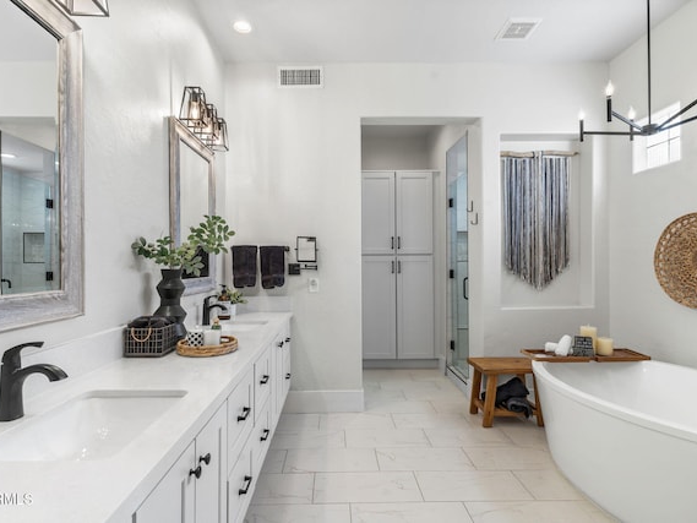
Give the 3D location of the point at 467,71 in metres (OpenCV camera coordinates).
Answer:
(1.00, -1.60, 3.39)

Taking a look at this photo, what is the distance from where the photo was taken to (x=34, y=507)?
60cm

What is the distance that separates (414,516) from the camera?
6.45 ft

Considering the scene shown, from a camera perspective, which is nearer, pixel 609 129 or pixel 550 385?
pixel 550 385

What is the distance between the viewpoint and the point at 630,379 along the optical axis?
8.93ft

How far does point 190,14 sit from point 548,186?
3074 mm

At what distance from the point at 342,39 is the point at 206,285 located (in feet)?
6.81

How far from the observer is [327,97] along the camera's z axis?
3.34m

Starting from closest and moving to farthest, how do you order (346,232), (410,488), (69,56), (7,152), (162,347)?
(7,152), (69,56), (162,347), (410,488), (346,232)

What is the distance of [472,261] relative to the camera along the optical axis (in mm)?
3637

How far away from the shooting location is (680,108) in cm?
271

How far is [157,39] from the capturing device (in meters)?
2.00

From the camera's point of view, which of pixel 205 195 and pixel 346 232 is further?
pixel 346 232

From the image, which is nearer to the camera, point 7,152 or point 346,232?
point 7,152

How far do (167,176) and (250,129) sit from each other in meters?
1.36

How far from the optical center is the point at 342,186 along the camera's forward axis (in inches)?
131

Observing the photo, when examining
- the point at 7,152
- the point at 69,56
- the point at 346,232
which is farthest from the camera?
the point at 346,232

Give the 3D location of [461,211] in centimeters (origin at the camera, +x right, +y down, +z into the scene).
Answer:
(111, -50, 397)

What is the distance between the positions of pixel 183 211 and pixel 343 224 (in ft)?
4.58

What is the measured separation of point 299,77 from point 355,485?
3.03 meters

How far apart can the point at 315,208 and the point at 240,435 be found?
2.13m

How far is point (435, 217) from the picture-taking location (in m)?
4.60

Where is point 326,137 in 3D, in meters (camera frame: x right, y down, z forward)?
(-0.19, -1.04, 3.33)
